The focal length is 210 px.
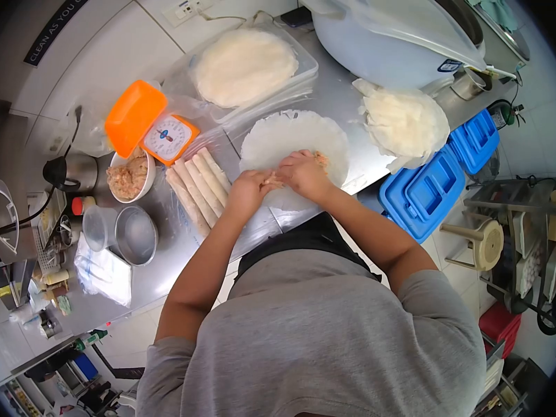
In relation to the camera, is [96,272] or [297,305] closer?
[297,305]

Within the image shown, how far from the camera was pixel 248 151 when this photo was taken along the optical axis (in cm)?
50.0

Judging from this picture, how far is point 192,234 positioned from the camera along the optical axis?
0.531 metres

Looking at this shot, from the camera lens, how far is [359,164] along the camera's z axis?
477mm

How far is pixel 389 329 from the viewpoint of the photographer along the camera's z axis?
159 mm

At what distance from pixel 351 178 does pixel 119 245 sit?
2.203 feet

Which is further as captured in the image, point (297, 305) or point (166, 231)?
point (166, 231)

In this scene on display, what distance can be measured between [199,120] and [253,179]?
0.234 m

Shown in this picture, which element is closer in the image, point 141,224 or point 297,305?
point 297,305

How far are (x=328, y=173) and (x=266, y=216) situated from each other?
0.179 metres

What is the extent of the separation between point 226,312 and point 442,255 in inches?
66.04

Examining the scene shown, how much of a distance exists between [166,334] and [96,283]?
0.600 meters

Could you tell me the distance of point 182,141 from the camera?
0.495 m

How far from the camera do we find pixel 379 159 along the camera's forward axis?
47.1cm

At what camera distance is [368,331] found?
0.533 feet

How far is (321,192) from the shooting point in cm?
40.1

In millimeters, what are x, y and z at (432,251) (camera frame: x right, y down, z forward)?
(1124, 297, 1219)

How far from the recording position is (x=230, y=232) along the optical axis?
392 millimetres

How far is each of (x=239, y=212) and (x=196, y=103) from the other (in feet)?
0.941

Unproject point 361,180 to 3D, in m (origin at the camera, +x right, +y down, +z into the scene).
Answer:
(0.200, -0.068, 0.480)

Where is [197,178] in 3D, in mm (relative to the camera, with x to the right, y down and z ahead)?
(-192, -72, 481)
